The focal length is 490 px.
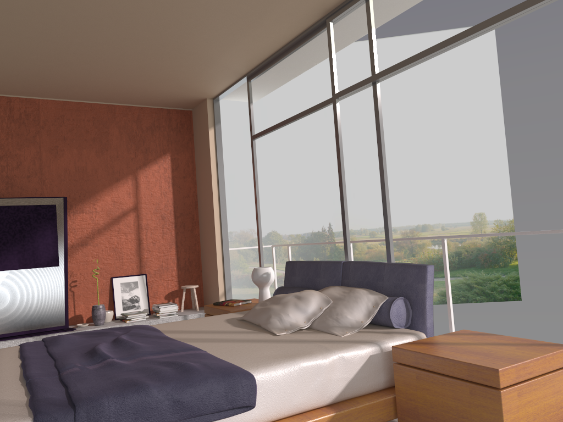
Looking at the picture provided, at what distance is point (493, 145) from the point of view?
22.2 m

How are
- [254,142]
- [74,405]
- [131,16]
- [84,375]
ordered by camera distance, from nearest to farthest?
[74,405] < [84,375] < [131,16] < [254,142]

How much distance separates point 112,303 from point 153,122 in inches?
100

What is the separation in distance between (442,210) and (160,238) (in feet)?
59.4

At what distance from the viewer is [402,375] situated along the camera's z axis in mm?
2461

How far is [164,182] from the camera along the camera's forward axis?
6.88 m

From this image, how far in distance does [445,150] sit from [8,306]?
20.5m

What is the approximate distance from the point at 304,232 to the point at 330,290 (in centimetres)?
2006

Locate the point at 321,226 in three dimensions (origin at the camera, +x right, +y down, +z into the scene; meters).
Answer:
(1.93, 0.75, 23.28)

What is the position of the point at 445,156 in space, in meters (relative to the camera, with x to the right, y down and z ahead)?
(7.58, -2.53, 22.52)

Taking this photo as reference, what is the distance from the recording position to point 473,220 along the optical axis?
72.8 ft

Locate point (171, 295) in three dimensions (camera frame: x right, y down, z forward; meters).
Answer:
(-1.53, 1.18, 6.79)

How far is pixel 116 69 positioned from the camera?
539 centimetres

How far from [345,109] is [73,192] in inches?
733

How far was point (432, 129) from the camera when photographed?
2267 centimetres

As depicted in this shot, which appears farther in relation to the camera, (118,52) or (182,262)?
(182,262)

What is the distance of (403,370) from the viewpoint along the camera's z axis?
8.05ft

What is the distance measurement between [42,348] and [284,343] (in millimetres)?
1557

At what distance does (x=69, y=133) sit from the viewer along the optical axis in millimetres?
6298

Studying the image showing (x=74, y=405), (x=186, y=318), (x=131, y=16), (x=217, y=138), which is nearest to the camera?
(x=74, y=405)

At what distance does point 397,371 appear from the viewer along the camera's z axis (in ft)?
8.18

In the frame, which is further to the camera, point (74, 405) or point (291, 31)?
point (291, 31)

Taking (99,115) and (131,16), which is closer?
(131,16)
